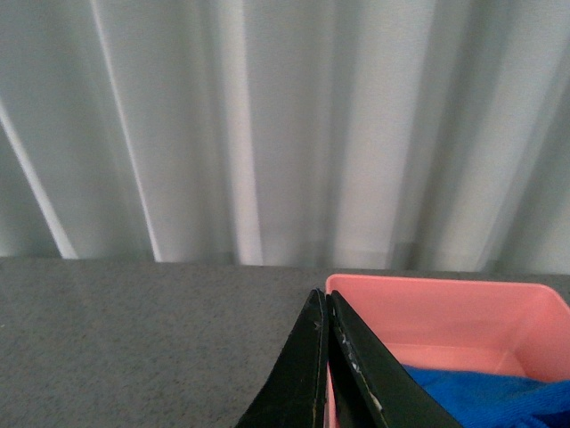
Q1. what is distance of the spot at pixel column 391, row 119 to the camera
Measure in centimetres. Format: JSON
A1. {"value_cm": 42.7}

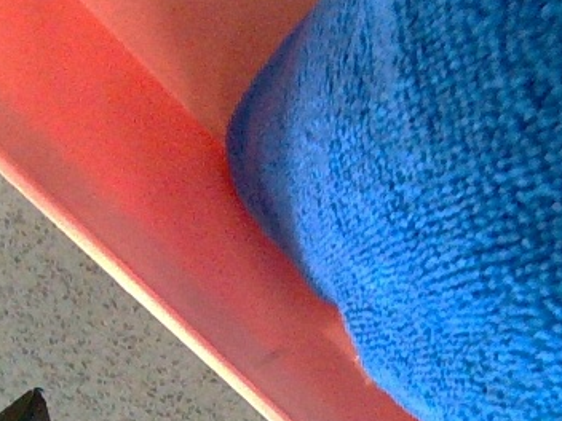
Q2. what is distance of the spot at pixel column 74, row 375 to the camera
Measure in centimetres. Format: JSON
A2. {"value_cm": 28.0}

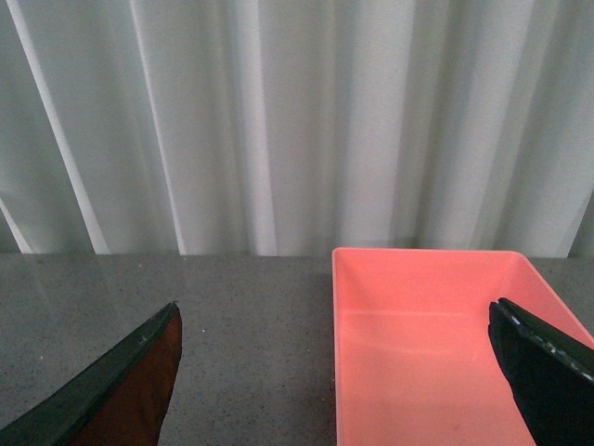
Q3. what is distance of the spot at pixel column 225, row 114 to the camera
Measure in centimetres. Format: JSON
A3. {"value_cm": 57.8}

